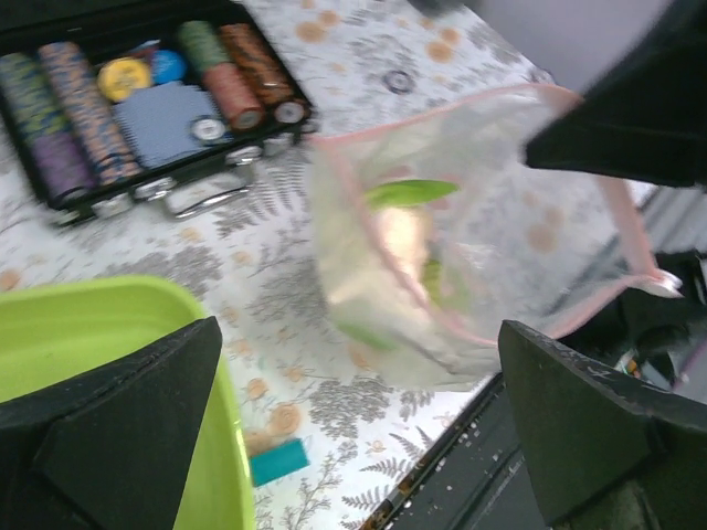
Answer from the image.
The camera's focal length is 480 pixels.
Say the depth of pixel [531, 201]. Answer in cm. 59.5 centimetres
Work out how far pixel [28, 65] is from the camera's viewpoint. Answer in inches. 19.2 inches
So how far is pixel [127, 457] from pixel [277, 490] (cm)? 36.2 centimetres
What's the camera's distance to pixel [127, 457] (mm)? 93 millimetres
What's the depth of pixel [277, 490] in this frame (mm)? 416 millimetres
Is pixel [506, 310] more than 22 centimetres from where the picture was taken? Yep
